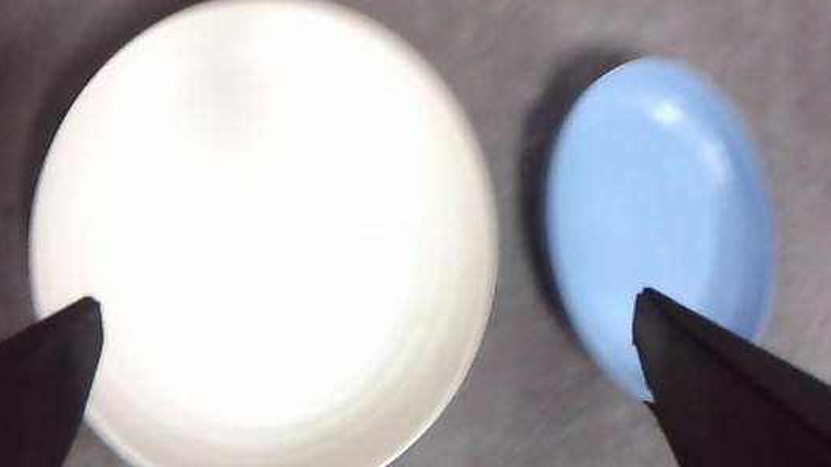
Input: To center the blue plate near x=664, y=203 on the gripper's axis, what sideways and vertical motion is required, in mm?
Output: 181 mm to the right, 123 mm down
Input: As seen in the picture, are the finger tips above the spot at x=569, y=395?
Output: yes
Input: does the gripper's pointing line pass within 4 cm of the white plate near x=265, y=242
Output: no
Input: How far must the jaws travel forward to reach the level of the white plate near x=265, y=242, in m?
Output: about 0.172 m
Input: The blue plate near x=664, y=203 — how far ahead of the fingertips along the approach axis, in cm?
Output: about 30.1 cm
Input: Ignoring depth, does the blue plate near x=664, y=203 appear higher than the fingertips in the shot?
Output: yes
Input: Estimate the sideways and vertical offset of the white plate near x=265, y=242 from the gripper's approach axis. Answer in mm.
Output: 47 mm to the left, 81 mm down
